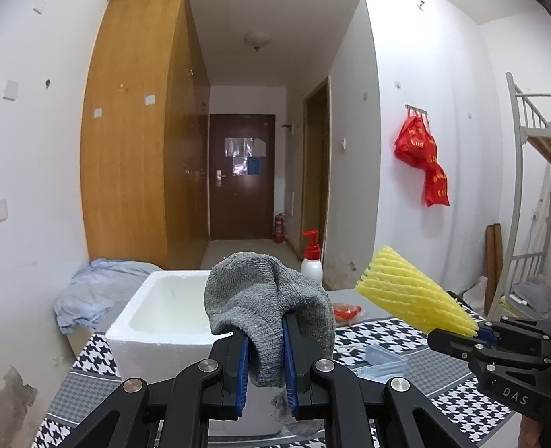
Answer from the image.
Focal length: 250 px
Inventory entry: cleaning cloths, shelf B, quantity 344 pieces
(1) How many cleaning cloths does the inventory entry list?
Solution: The entry lists 344 pieces.
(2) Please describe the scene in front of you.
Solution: You are facing a table with a checked covering, which holds a white box, a grey cloth, a pump bottle and a few other items. Black gripper parts are in the foreground, and one on the right is by a yellow object. Behind the table are a tall wooden cabinet, white walls, a door and part of a metal bunk-like frame.
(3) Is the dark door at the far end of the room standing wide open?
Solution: No, it's closed.
(4) Can you measure the dark door located at (240, 177) to the tall wooden wardrobe located at (134, 143)? Report lengths in centimetres. No need to be exact.
Solution: Approx. 266 cm
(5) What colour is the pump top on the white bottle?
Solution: The pump top is red.
